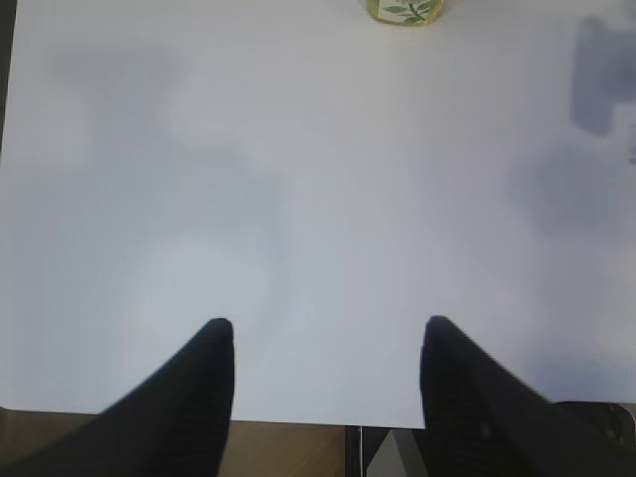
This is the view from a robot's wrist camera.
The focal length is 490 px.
Give the 3D distance separating the surface at 619,358 and the surface at 336,142. I need it in cm. Use a full sentence. The surface at 619,358 and the surface at 336,142 are 26.7 cm apart.
Give the 3D distance separating the surface at 327,397 and the surface at 80,104. I need it in cm. Use a full sentence. The surface at 327,397 and the surface at 80,104 are 30.5 cm apart.
Give the 3D distance separating the surface at 546,350 and the surface at 97,347. I need it in cm. Use a full sentence. The surface at 546,350 and the surface at 97,347 are 34.2 cm apart.
Looking at this photo, what's the depth of the surface at 80,104? I need it in cm. Use a full sentence. The estimated depth of the surface at 80,104 from the camera is 40.2 cm.
